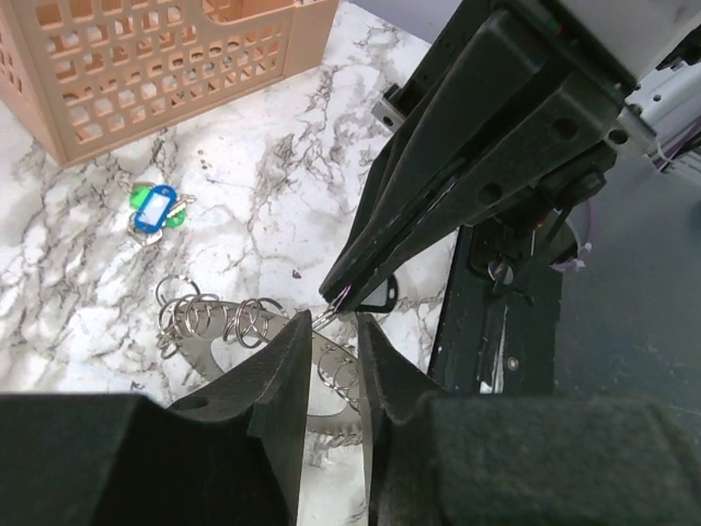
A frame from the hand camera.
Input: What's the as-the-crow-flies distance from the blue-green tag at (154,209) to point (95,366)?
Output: 134 mm
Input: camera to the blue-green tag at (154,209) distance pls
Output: 359 mm
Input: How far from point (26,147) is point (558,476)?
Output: 452 mm
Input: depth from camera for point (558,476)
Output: 29 mm
